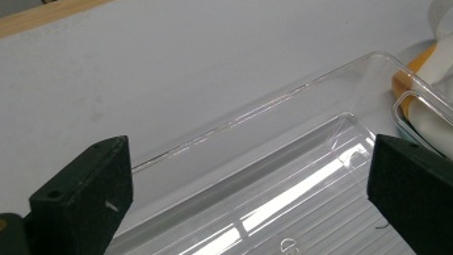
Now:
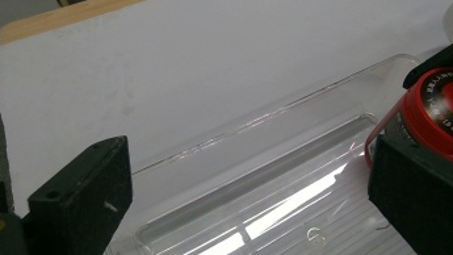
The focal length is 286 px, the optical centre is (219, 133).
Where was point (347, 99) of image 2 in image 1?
[326, 98]
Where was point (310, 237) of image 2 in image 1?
[283, 248]
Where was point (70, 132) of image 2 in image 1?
[34, 141]
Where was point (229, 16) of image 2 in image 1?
[205, 13]
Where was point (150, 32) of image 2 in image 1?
[122, 32]
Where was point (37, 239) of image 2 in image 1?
on the gripper
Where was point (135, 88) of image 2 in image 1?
[105, 93]
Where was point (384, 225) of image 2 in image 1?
[362, 233]
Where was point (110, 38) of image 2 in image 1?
[81, 40]
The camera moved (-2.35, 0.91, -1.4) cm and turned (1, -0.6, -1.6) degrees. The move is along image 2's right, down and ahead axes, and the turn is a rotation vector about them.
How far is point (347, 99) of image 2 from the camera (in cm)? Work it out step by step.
In image 1: (326, 98)
Lens distortion: small
With the camera's turn undone = (326, 98) rotated by (-1, 0.6, 1.6) degrees = (330, 106)
Shift in x = 330 − 347 = -17 px
Pixels from centre = 330 − 219 = 111 px
Depth = (focal length × move right − pixels from centre × move ahead) / shift = (286 × (-2.35) − 111 × (-1.4)) / (-17) = (-672.1 − (-155.4)) / (-17) = -516.7 / (-17) = 30.4 cm
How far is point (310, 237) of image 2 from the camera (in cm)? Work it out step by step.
In image 1: (283, 248)
Lens distortion: small
With the camera's turn undone = (283, 248) rotated by (-1, 0.6, 1.6) degrees = (283, 256)
Shift in x = 283 − 310 = -27 px
Pixels from centre = 283 − 219 = 64 px
Depth = (focal length × move right − pixels from centre × move ahead) / shift = (286 × (-2.35) − 64 × (-1.4)) / (-27) = (-672.1 − (-89.6)) / (-27) = -582.5 / (-27) = 21.6 cm
